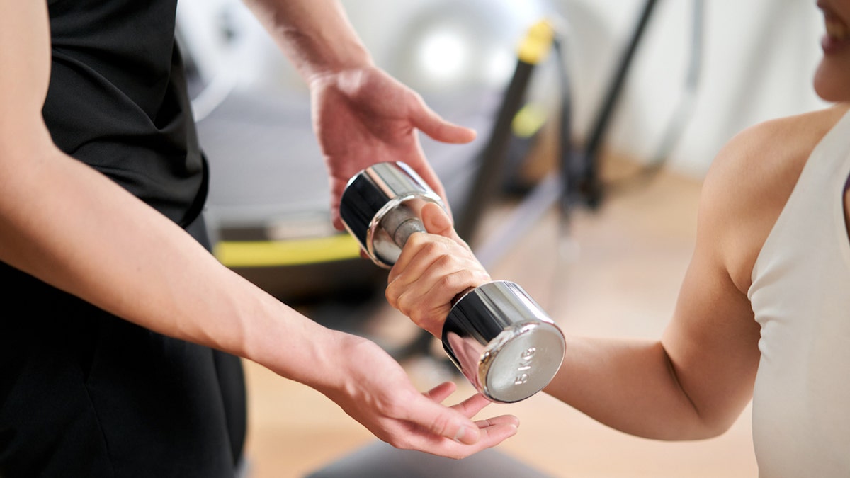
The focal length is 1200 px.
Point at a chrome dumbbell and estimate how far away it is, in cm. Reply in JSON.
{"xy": [476, 314], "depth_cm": 78.5}
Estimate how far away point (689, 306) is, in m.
0.943
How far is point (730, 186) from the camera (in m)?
0.881
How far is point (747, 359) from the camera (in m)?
0.942
